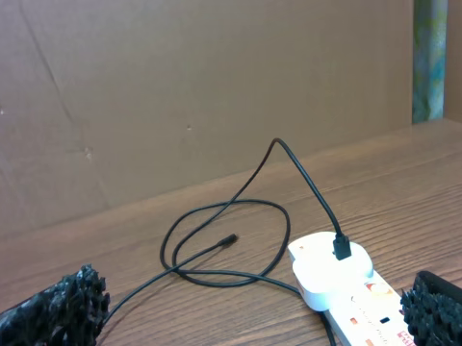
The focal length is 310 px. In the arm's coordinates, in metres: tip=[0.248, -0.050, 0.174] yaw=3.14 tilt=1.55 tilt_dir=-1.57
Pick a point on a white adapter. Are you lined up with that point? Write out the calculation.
White adapter: at (346, 291)
Going straight down, the gripper lands: below the image
Offset right in the image ≈ 0.044 m
Offset up in the image ≈ 0.127 m
Image right, in the arm's axes = (cos(yaw), sin(yaw)) = (cos(3.14), sin(3.14)) = (-1.000, 0.002)
Image up, in the arm's axes = (-sin(yaw), cos(yaw)) = (-0.002, -1.000)
Move = offset right × image right + offset up × image up = 0.044 × (-1.000, 0.002) + 0.127 × (-0.002, -1.000) = (-0.044, -0.127) m
New position = tip + move = (0.248, -0.050) + (-0.044, -0.127) = (0.204, -0.177) m
Length of the move = √((-0.044)² + (-0.127)²) = 0.134 m
Lined up (within 0.02 m)? 0.134 ≥ 0.02, so no
